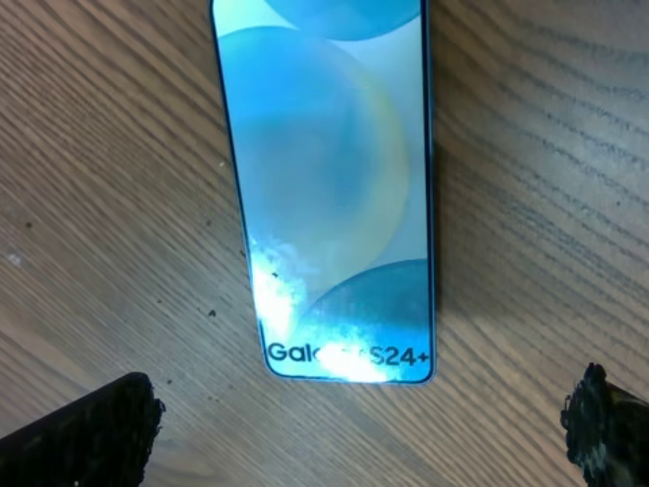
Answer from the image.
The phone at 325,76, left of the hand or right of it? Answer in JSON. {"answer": "left"}
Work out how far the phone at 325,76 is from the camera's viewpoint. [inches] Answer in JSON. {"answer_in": 5.9}
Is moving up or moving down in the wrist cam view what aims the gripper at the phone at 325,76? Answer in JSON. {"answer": "up"}
